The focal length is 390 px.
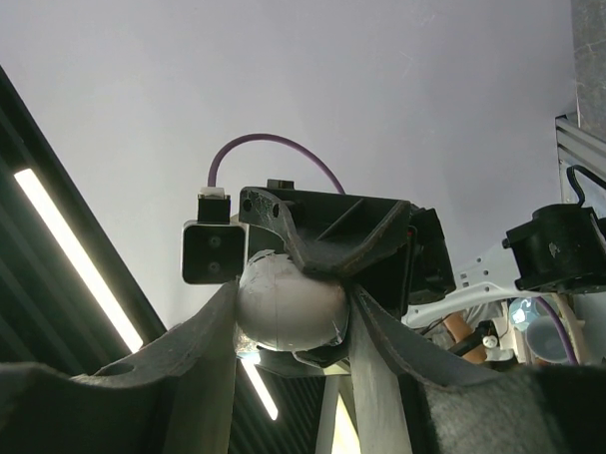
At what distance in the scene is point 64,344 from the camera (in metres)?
1.703

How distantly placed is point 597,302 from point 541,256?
1.214ft

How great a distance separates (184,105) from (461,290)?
559mm

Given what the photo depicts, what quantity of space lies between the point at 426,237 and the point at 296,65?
43.4 centimetres

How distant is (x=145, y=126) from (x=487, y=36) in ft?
1.989

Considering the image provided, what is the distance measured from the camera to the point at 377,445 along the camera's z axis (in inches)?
3.09

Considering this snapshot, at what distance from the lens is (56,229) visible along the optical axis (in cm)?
177.7

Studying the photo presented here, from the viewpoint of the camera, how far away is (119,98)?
72.0 centimetres

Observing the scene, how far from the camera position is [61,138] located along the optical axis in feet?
2.545

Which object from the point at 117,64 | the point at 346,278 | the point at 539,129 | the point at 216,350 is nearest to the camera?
the point at 216,350

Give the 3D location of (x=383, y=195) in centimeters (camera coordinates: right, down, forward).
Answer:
(15.2, -6.0, 73.6)

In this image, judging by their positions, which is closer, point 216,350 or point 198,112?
point 216,350

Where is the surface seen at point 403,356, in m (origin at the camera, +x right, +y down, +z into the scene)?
(0.020, 0.025, 0.076)

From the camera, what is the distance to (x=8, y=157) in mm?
1709

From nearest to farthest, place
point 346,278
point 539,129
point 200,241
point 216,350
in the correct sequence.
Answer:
1. point 216,350
2. point 346,278
3. point 200,241
4. point 539,129

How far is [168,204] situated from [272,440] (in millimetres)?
3247

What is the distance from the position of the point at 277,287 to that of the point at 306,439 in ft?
14.624

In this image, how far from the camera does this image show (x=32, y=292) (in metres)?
1.633

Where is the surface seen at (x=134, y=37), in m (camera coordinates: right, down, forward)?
(-0.289, -0.325, 0.666)

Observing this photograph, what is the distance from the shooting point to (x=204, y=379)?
7.5 cm

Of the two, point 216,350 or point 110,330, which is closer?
point 216,350

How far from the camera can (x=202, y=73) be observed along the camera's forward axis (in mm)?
678

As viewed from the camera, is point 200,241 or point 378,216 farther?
point 200,241
